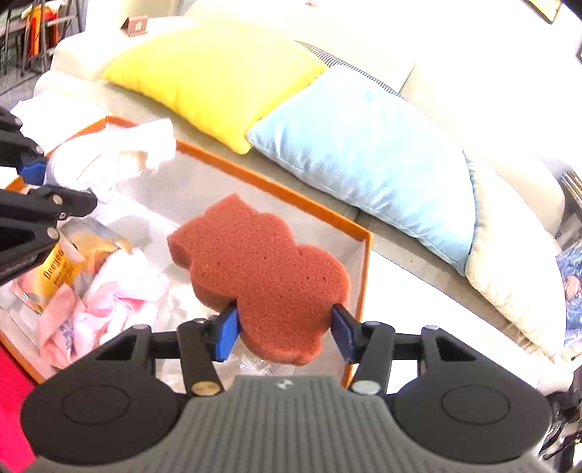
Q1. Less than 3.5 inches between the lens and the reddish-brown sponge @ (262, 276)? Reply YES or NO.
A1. NO

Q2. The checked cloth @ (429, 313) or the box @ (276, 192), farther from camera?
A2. The checked cloth, it's more distant.

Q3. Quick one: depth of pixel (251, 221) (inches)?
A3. About 6.3 inches from the camera.

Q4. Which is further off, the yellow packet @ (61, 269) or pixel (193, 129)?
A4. The more distant is pixel (193, 129).

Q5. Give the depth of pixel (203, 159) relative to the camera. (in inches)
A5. The depth is 8.7 inches.

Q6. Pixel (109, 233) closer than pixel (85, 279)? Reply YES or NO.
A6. NO

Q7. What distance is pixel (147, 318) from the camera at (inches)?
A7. Depth: 6.9 inches.

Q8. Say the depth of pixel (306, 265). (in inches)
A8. Close to 5.8 inches.

